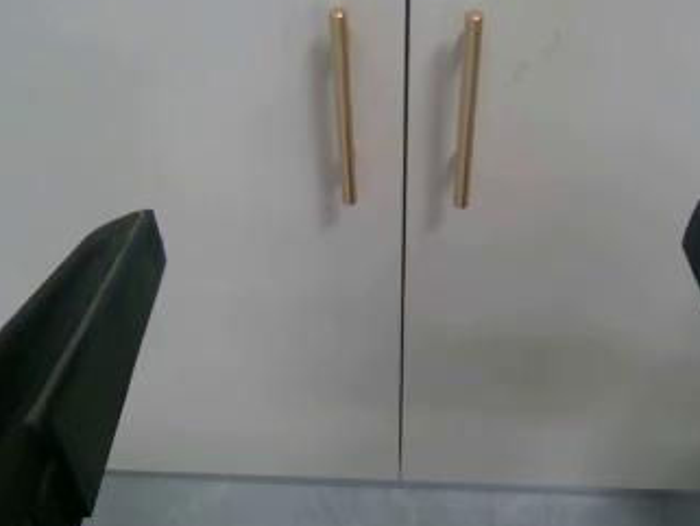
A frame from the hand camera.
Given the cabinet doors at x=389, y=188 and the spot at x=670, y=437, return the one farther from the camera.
The spot at x=670, y=437 is further.
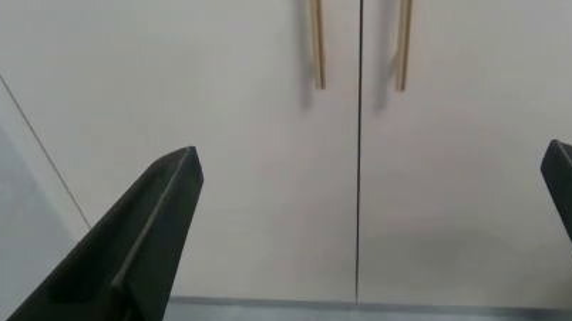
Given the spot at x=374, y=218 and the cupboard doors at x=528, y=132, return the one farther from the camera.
The spot at x=374, y=218 is further.
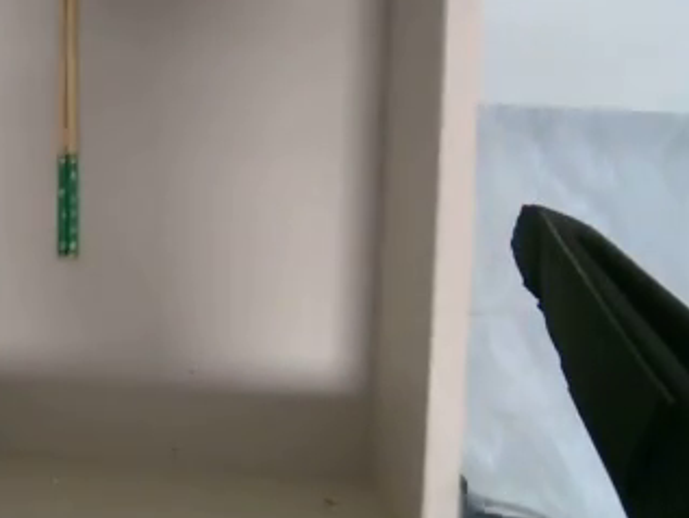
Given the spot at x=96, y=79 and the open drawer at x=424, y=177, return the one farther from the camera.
The spot at x=96, y=79 is further.
